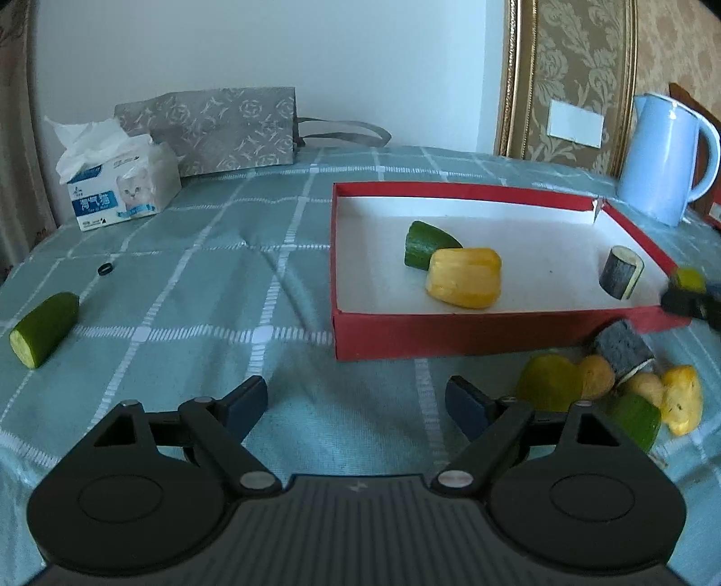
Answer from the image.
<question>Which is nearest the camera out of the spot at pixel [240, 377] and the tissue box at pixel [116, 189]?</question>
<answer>the spot at pixel [240, 377]</answer>
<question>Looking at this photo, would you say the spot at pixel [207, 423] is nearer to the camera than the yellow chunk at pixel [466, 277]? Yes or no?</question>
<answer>yes</answer>
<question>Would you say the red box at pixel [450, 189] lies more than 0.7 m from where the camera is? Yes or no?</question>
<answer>no</answer>
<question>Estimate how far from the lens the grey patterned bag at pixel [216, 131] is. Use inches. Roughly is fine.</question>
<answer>16 in</answer>
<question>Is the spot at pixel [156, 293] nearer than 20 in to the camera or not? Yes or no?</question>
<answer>yes</answer>
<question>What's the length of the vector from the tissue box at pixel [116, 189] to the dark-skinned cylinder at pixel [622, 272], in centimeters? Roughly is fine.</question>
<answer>52 cm</answer>
